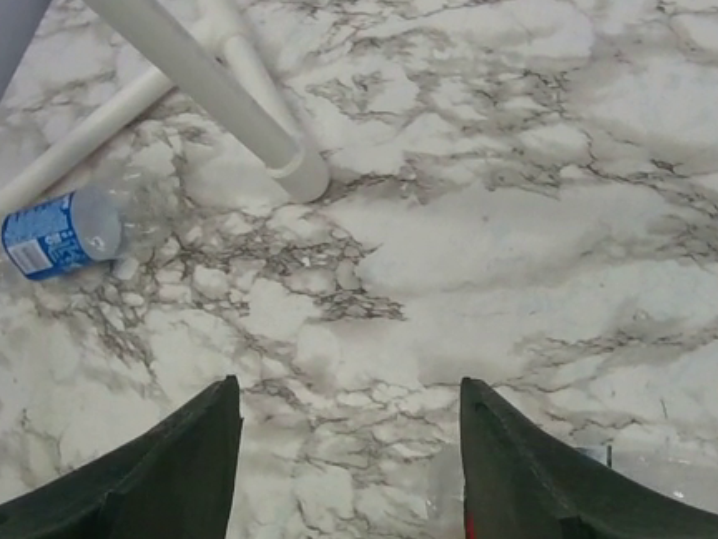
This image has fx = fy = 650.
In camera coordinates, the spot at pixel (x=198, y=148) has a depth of 56.0 centimeters.
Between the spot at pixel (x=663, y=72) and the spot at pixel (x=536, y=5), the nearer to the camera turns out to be the spot at pixel (x=663, y=72).
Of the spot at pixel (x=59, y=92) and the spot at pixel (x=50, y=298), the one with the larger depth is the spot at pixel (x=59, y=92).
